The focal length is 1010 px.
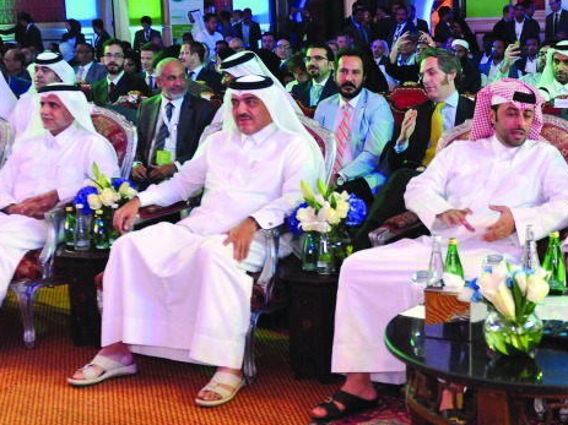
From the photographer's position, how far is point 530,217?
151 inches

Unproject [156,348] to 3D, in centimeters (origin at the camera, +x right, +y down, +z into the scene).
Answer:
(-52, 56, 425)

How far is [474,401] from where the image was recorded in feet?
8.24

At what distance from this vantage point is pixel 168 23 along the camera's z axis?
50.8 ft

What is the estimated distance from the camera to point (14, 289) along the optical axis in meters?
4.65

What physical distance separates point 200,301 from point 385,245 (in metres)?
0.76

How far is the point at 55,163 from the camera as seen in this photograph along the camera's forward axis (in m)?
5.02

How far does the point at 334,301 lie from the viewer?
160 inches

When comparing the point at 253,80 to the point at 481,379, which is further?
the point at 253,80

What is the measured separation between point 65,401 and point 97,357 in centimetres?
30

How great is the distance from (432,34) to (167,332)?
8.65 meters

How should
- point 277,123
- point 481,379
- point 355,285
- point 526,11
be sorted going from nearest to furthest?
1. point 481,379
2. point 355,285
3. point 277,123
4. point 526,11

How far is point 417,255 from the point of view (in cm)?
378

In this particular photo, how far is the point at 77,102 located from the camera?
501 cm

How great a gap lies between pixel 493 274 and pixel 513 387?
29 cm

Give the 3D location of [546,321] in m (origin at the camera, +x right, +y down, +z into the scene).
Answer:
(0.70, 0.29, 2.66)

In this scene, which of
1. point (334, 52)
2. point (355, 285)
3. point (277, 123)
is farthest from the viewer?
point (334, 52)

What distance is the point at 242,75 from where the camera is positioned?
457cm

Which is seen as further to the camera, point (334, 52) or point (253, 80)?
point (334, 52)

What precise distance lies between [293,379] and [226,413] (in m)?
0.44

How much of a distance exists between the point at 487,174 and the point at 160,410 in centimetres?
159

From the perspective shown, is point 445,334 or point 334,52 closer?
point 445,334

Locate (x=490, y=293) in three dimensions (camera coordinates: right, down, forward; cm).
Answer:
(49, 19, 239)
